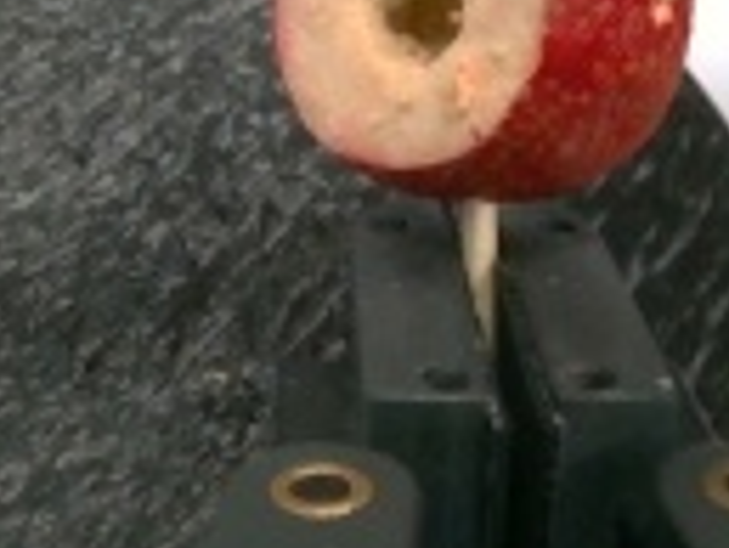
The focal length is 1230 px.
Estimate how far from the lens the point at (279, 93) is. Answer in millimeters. 210
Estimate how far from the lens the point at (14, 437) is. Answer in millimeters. 156
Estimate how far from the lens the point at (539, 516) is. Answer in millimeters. 79
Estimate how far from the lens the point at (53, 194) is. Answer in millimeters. 183
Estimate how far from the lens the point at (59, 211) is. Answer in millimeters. 182
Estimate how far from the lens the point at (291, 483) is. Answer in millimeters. 73
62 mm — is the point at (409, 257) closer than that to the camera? No
